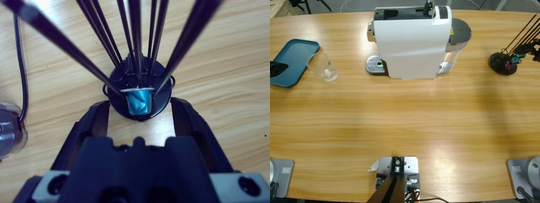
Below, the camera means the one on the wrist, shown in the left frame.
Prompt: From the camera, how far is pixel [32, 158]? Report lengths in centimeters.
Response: Approximately 22.2cm.

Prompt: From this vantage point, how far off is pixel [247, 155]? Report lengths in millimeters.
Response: Approximately 213mm.

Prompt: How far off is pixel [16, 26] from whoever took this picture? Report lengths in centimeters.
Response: Approximately 22.9cm.

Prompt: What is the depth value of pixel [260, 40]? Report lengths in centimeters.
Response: Approximately 22.3cm.

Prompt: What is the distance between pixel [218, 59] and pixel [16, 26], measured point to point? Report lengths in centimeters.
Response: Approximately 38.6cm.

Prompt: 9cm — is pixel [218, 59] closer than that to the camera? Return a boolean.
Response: False

